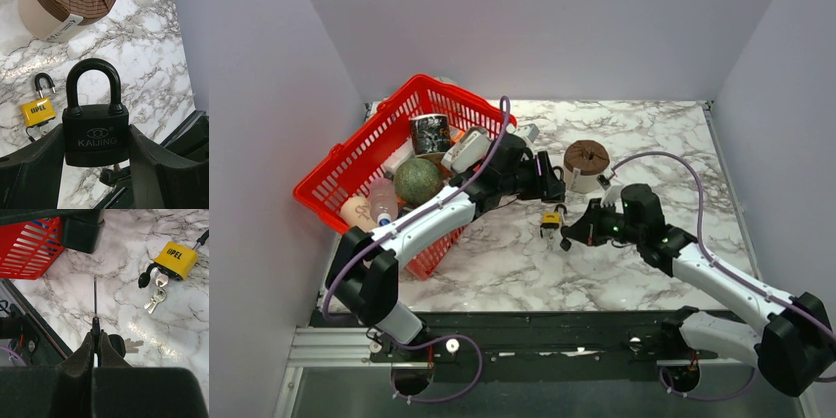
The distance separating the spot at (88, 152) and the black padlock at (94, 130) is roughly 20 millimetres.
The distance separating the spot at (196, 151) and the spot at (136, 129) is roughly 93 millimetres.
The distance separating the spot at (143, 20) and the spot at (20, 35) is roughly 314 millimetres.
